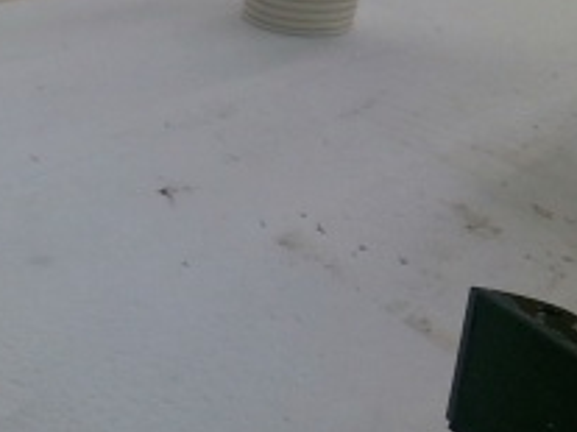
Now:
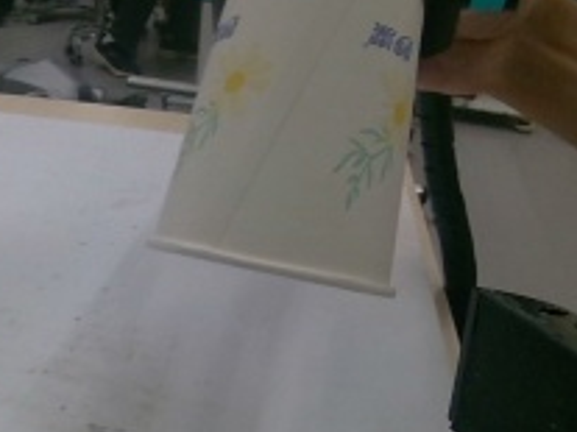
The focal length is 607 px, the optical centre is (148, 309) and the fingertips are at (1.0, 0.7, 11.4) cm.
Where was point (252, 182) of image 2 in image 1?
out of view
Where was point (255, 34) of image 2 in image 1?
out of view
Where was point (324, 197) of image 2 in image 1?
out of view
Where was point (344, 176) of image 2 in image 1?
out of view
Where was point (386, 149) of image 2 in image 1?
out of view
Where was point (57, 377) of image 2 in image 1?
[502, 160]
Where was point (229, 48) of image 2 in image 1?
out of view
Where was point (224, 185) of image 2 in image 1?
out of view
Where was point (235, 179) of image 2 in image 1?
out of view
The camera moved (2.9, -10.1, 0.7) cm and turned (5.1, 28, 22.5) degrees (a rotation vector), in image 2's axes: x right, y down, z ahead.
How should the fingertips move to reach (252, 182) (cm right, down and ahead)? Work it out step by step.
Same point in image 1: out of view, so can't triangulate
Depth ~ 15.4 cm
Right of the camera = (x - centre x) * depth / focal length = (252 - 148) * 15.4 / 607 = 2.6 cm
Down from the camera = (y - centre y) * depth / focal length = (182 - 309) * 15.4 / 607 = -3.2 cm
From the fingertips = (right, down, depth) - fingertips = (2.6, -3.2, 15.4) - (1.0, 0.7, 11.4) = (1.6, -3.9, 4.0) cm
Would closing now pinch that exact spot? no
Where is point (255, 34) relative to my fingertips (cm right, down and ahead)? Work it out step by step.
Same point in image 1: out of view, so can't triangulate
Depth ~ 15.7 cm
Right of the camera = (x - centre x) * depth / focal length = (255 - 148) * 15.7 / 607 = 2.8 cm
Down from the camera = (y - centre y) * depth / focal length = (34 - 309) * 15.7 / 607 = -7.1 cm
From the fingertips = (right, down, depth) - fingertips = (2.8, -7.1, 15.7) - (1.0, 0.7, 11.4) = (1.8, -7.8, 4.3) cm
Would closing now pinch that exact spot? no
